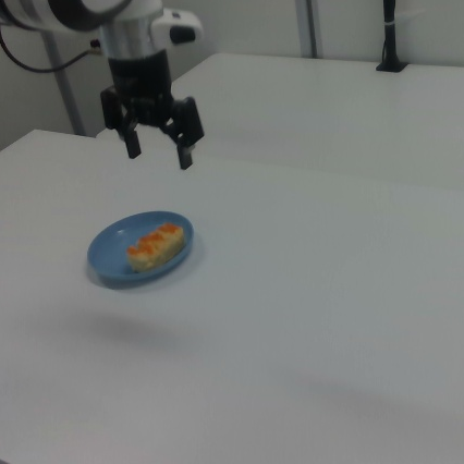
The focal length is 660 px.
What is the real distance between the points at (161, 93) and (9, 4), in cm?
21.0
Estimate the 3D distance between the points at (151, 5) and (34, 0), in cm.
14.9
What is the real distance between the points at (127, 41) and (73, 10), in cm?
10.9
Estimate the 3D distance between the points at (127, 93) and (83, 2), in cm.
16.6
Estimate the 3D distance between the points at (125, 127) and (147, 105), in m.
0.064
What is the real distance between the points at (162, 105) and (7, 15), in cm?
21.3
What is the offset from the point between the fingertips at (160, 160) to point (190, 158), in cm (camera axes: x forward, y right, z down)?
-3.5, 4.8, -0.1
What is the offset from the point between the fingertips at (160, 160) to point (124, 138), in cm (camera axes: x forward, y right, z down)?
-0.5, -5.0, -3.1
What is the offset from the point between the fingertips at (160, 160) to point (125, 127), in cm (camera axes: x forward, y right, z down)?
-2.0, -4.5, -4.5
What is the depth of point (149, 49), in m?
0.822
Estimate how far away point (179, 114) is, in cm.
86.7
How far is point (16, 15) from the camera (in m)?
0.736
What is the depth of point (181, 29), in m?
0.831
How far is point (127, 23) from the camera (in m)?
0.796
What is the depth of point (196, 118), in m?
0.884
